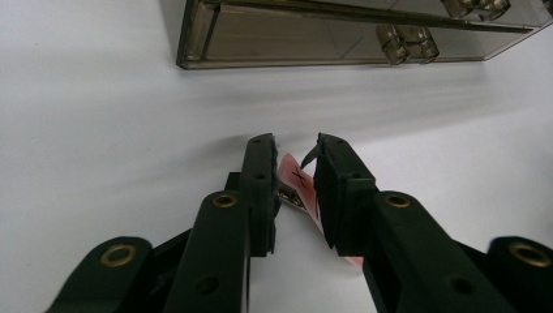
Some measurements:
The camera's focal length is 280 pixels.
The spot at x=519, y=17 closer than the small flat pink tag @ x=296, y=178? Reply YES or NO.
NO
